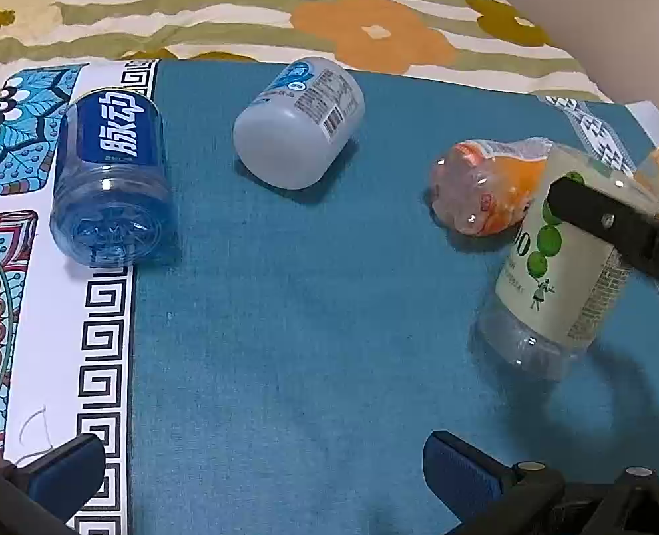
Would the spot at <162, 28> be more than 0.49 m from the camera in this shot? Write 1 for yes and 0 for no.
1
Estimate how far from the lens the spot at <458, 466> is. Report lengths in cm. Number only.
11.6
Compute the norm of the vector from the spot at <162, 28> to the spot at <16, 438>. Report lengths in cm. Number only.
72.8
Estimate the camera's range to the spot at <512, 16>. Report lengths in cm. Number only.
97.9
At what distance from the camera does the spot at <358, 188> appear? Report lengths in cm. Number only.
32.5
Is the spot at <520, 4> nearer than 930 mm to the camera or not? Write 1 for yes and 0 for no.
0
